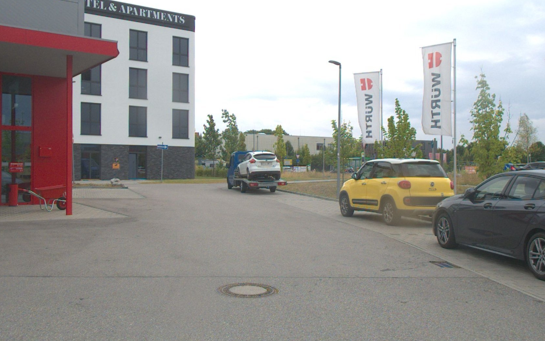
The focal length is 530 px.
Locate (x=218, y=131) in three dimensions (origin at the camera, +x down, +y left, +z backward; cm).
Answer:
(-418, 609, -5944)

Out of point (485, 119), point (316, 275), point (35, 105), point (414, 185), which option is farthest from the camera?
point (485, 119)

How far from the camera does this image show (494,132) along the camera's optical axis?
18932 mm

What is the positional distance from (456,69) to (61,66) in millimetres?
16060

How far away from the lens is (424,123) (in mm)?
23888

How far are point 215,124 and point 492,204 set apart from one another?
5177 cm

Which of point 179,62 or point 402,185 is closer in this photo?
point 402,185

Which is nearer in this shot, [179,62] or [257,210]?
[257,210]

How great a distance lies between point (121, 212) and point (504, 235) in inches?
403

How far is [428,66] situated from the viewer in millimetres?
23900

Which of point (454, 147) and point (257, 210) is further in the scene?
point (454, 147)

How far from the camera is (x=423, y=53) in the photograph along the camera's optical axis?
24.0 metres

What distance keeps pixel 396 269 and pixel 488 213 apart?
207 cm

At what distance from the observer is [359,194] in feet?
49.8

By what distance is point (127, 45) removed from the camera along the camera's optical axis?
148 feet

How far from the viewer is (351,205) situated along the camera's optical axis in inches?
621

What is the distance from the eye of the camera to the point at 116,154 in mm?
44671

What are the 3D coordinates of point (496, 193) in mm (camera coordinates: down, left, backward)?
(366, -3804, -9005)

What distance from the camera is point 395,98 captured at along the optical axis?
85.2 feet

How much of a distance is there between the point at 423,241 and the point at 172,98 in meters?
39.9

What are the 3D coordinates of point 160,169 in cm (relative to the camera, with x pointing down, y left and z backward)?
(-9, 1005, -4705)

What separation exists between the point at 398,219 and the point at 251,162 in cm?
1532

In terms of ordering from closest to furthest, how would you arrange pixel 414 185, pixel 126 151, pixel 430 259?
pixel 430 259, pixel 414 185, pixel 126 151
